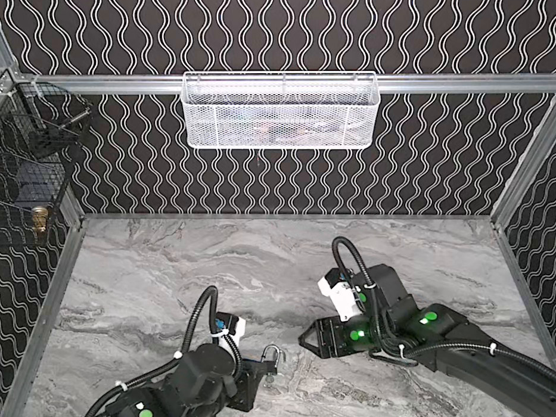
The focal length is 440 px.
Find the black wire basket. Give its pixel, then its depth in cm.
(24, 151), 101.5 cm
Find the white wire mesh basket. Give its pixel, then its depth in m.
(280, 103), 0.602 m
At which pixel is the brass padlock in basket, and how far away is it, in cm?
(40, 213), 82.8 cm
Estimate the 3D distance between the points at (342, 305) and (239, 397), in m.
0.225
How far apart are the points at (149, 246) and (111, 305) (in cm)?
19.1
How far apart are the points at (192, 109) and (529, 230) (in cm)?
88.4
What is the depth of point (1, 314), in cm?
92.3
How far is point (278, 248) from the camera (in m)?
1.154
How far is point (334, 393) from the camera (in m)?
0.910
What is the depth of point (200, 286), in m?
1.074
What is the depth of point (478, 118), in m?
1.033
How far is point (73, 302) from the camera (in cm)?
104.7
